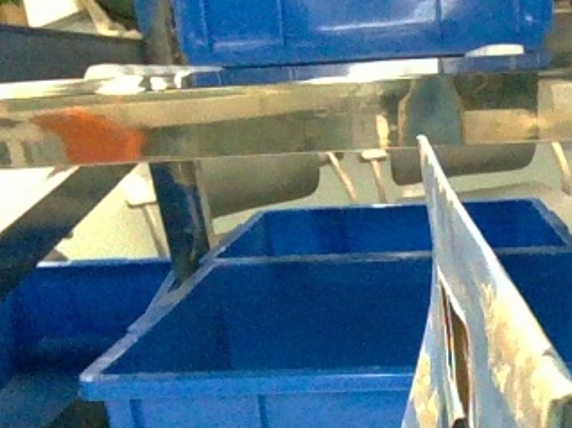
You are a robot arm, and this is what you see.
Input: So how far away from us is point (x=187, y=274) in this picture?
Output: 121.9 cm
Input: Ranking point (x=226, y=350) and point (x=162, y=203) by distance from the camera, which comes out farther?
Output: point (x=162, y=203)
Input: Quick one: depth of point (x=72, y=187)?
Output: 90.3 cm
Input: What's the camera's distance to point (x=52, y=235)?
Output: 85.6 cm
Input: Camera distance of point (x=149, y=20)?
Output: 106.5 cm
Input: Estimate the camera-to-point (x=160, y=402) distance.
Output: 56.0 cm
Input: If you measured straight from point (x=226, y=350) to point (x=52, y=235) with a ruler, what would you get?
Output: 23.1 cm
